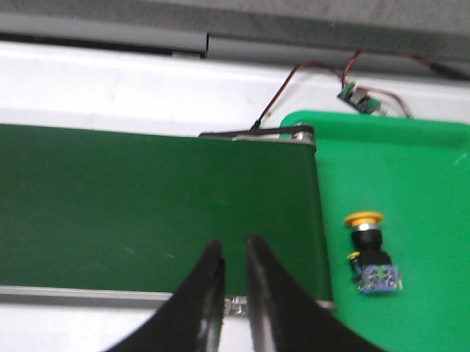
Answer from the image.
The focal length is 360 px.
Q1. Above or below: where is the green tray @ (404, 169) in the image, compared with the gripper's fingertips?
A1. Above

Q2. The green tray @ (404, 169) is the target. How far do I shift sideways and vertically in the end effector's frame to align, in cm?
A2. Right by 19.5 cm and down by 8.0 cm

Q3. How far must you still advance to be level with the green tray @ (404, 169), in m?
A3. About 0.301 m

